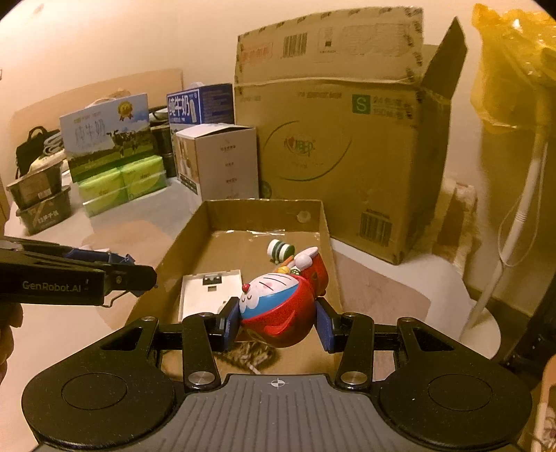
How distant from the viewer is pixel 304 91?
0.371 meters

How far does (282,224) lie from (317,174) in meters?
0.110

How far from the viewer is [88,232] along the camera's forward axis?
0.511m

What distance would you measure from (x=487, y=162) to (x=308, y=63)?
72.3cm

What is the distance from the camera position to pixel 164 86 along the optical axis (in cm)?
157.0

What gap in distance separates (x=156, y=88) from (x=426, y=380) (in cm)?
209.4

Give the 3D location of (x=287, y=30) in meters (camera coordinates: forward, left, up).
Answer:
(0.348, -0.020, 0.370)

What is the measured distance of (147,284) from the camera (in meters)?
0.161

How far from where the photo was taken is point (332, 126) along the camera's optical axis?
365mm

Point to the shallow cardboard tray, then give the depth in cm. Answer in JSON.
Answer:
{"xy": [264, 212], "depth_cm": 46.2}

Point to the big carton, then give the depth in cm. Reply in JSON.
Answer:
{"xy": [340, 139], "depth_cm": 36.6}

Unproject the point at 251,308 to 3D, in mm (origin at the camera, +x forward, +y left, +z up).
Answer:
(118, 11, -31)

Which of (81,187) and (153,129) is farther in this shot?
(153,129)

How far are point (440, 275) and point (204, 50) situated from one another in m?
1.820

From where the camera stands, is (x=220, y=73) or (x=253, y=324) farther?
(x=220, y=73)

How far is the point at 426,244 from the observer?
0.430 meters

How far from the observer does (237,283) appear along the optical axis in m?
0.363

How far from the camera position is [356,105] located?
1.057 ft
